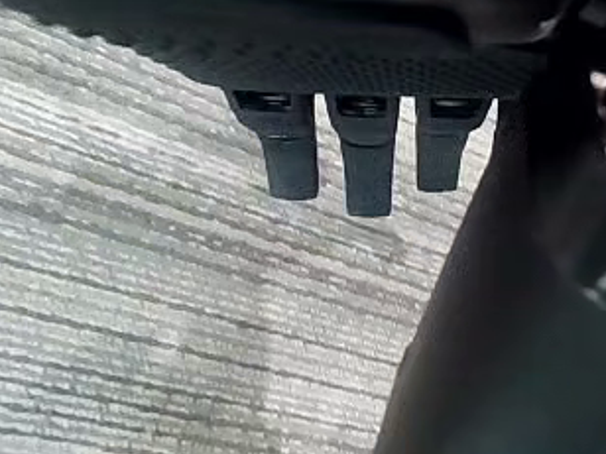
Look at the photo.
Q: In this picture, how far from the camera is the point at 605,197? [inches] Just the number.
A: 1.8
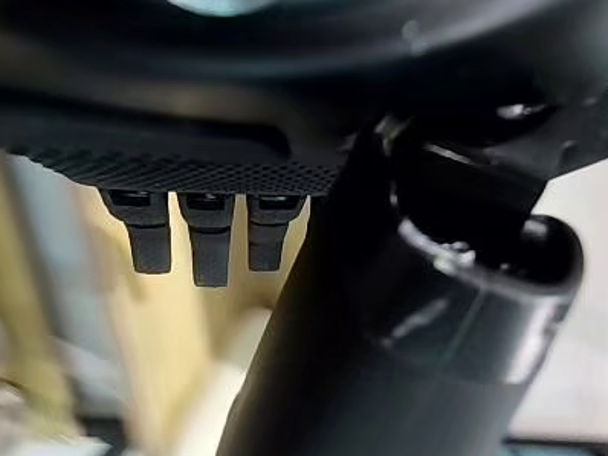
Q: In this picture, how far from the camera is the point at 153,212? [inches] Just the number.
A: 5.0
